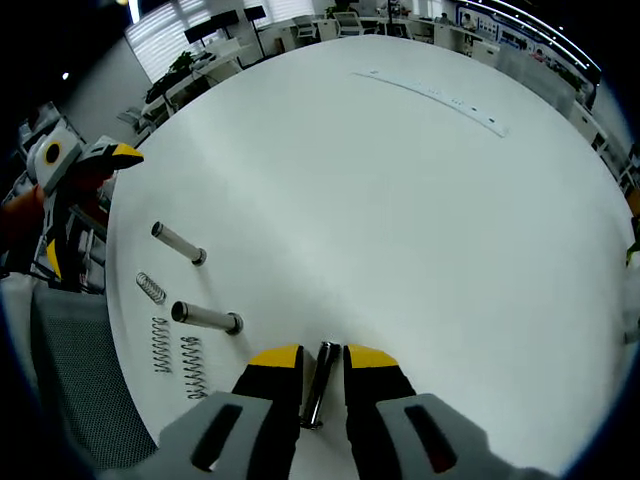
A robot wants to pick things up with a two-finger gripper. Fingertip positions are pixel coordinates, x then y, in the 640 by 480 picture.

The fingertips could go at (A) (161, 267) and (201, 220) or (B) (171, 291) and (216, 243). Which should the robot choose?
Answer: A

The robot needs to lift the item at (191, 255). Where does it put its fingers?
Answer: [[164, 252], [200, 238]]

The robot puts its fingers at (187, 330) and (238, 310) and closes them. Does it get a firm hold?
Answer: Yes

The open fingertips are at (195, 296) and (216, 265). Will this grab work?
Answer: No

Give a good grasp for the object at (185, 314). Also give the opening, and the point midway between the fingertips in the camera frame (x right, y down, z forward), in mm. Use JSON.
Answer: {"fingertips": [[207, 345], [215, 293]], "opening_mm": 34, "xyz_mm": [-72, 46, 114]}

